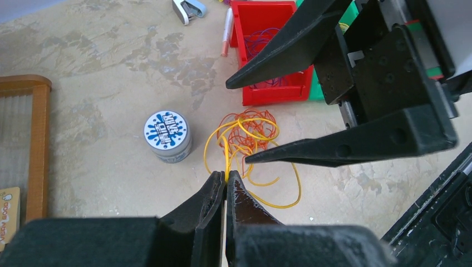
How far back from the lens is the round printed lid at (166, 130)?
336 mm
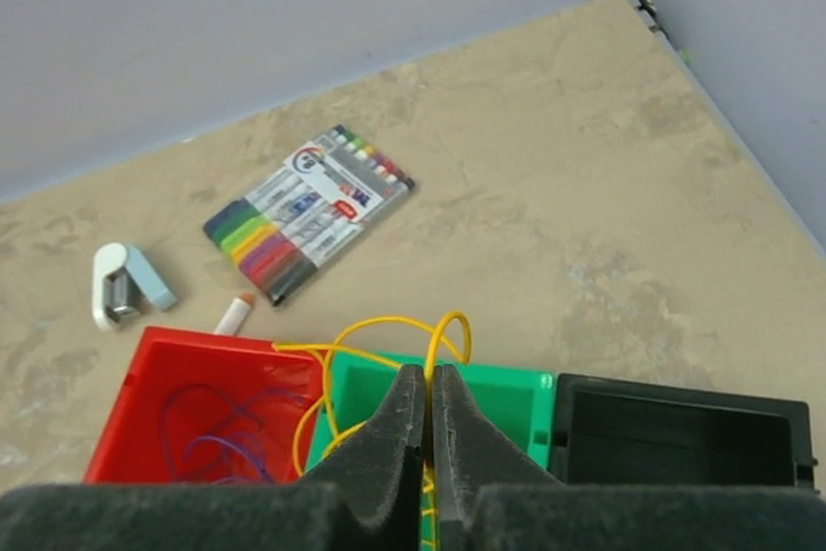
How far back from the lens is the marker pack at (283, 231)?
466 mm
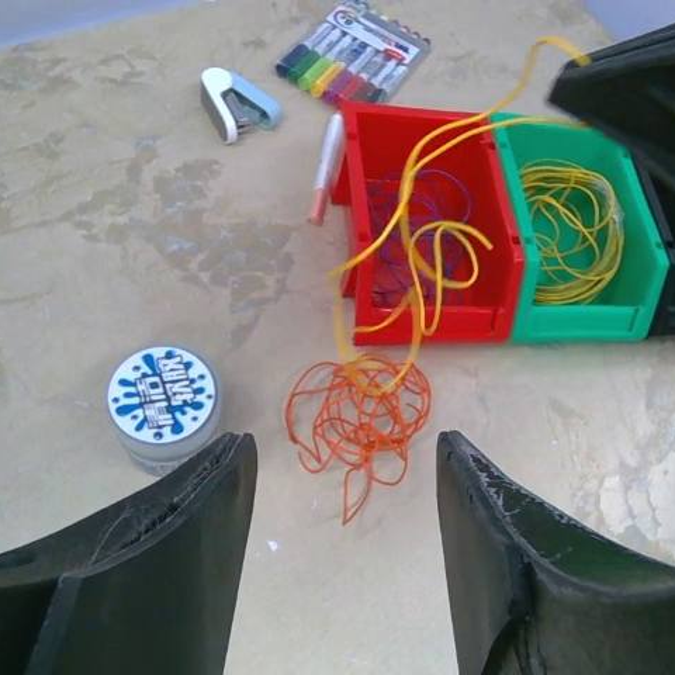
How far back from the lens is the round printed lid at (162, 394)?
343 mm
